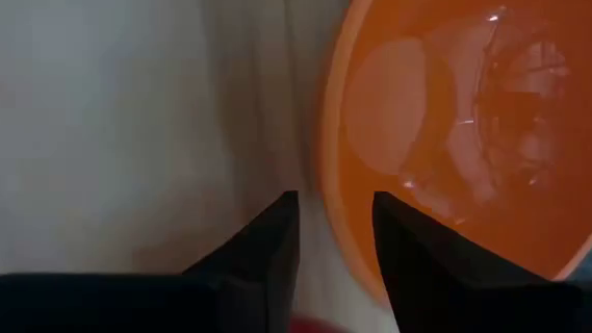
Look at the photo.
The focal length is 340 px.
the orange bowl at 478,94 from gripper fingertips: 0.166 meters
